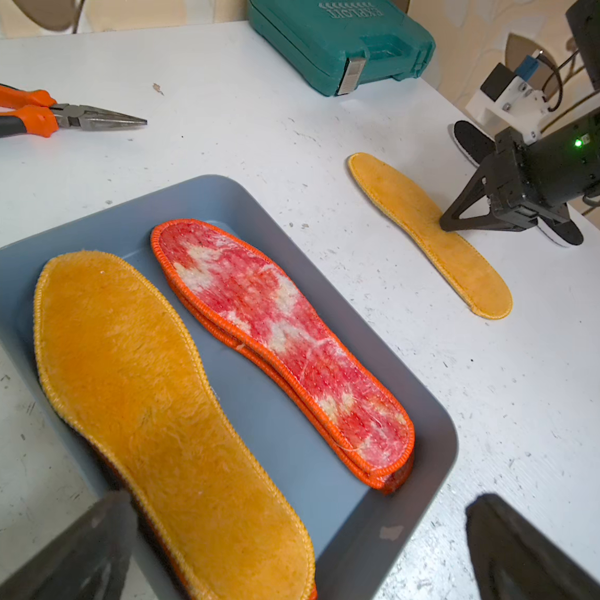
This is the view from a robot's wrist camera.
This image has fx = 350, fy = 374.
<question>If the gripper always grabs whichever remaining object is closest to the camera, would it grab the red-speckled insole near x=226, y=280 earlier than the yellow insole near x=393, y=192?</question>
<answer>Yes.</answer>
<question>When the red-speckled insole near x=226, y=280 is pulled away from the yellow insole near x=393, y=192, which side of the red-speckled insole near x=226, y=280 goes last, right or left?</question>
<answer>Right.</answer>
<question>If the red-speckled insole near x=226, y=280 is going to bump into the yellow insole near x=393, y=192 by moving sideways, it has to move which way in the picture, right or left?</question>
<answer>Right.</answer>
